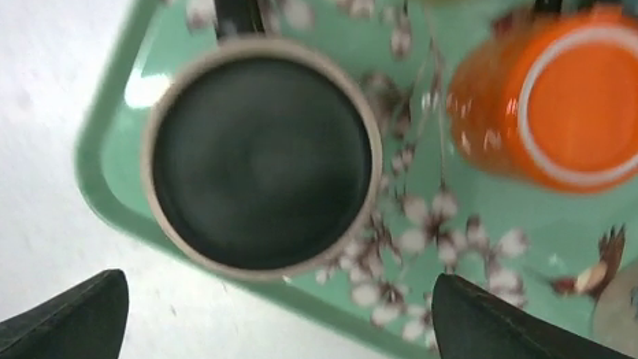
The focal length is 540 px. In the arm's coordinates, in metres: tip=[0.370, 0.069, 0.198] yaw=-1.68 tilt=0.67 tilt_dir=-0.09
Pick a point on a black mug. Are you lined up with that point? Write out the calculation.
Black mug: pixel (264, 166)
Where the gripper would land if it went straight down: (285, 220)
Gap right in the picture ≈ -0.008 m
Gap up in the picture ≈ 0.022 m
Picture right, in the arm's axes = (cos(yaw), sin(yaw)) = (cos(-1.68), sin(-1.68)) = (-0.109, -0.994)
Picture up, in the arm's axes = (-sin(yaw), cos(yaw)) = (0.994, -0.109)
Move = gap right · picture right + gap up · picture up = -0.008 · (-0.109, -0.994) + 0.022 · (0.994, -0.109) = (0.023, 0.006) m
Target = tip + move = (0.370, 0.069) + (0.023, 0.006) = (0.393, 0.075) m
Length of the move = √(0.023² + 0.006²) = 0.024 m
Lined up (within 0.02 m)? 0.024 ≥ 0.02, so no
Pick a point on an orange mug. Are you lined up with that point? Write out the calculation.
Orange mug: pixel (566, 91)
Where the gripper would land if it went straight down: (285, 220)
Gap right in the picture ≈ 0.127 m
Gap up in the picture ≈ 0.054 m
Picture right, in the arm's axes = (cos(yaw), sin(yaw)) = (cos(-1.68), sin(-1.68)) = (-0.109, -0.994)
Picture up, in the arm's axes = (-sin(yaw), cos(yaw)) = (0.994, -0.109)
Move = gap right · picture right + gap up · picture up = 0.127 · (-0.109, -0.994) + 0.054 · (0.994, -0.109) = (0.040, -0.132) m
Target = tip + move = (0.370, 0.069) + (0.040, -0.132) = (0.410, -0.063) m
Length of the move = √(0.040² + (-0.132)²) = 0.138 m
Lined up (within 0.02 m)? 0.138 ≥ 0.02, so no
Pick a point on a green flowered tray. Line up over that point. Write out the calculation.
Green flowered tray: pixel (115, 147)
Where the gripper would land if it went straight down: (285, 220)
Gap right in the picture ≈ -0.107 m
Gap up in the picture ≈ 0.021 m
Picture right, in the arm's axes = (cos(yaw), sin(yaw)) = (cos(-1.68), sin(-1.68)) = (-0.109, -0.994)
Picture up, in the arm's axes = (-sin(yaw), cos(yaw)) = (0.994, -0.109)
Move = gap right · picture right + gap up · picture up = -0.107 · (-0.109, -0.994) + 0.021 · (0.994, -0.109) = (0.033, 0.104) m
Target = tip + move = (0.370, 0.069) + (0.033, 0.104) = (0.403, 0.173) m
Length of the move = √(0.033² + 0.104²) = 0.109 m
Lined up to begin with (within 0.02 m)? 0.109 ≥ 0.02, so no
